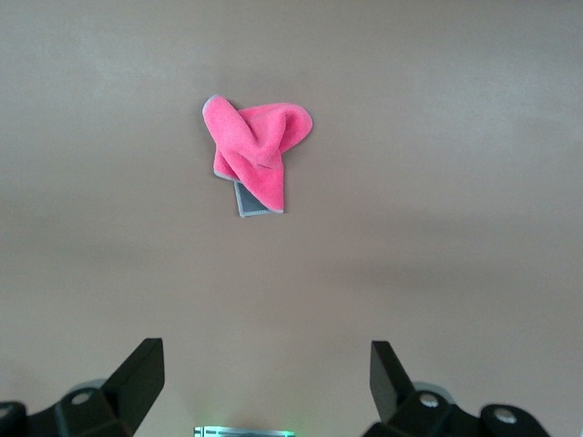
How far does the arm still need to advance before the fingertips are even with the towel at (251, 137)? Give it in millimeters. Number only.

344

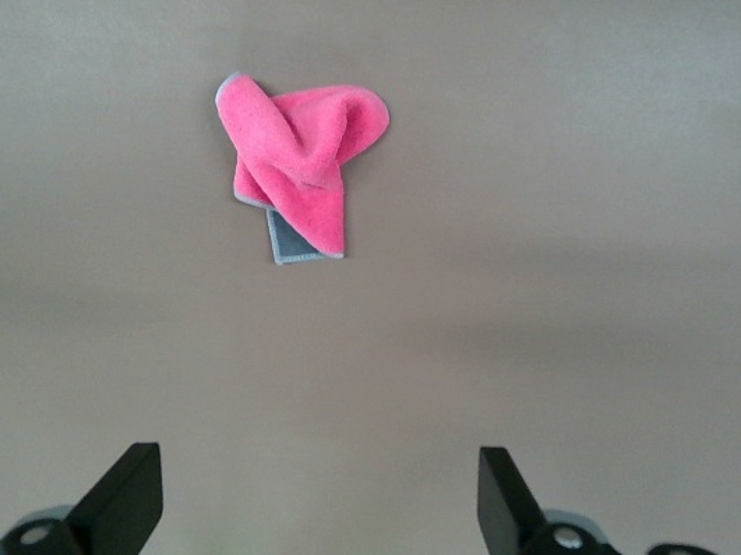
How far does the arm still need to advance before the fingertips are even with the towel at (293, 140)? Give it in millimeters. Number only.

327

